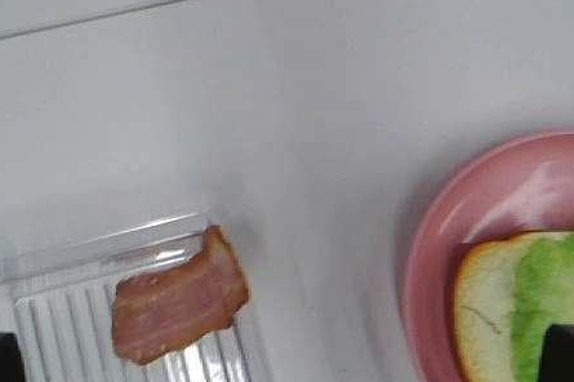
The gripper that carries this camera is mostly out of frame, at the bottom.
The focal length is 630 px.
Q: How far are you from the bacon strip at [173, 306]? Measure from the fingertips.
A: It's 25.1 centimeters.
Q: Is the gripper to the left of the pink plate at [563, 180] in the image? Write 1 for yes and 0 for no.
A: 1
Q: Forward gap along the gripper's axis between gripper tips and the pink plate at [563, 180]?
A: That'd be 25.3 centimeters.
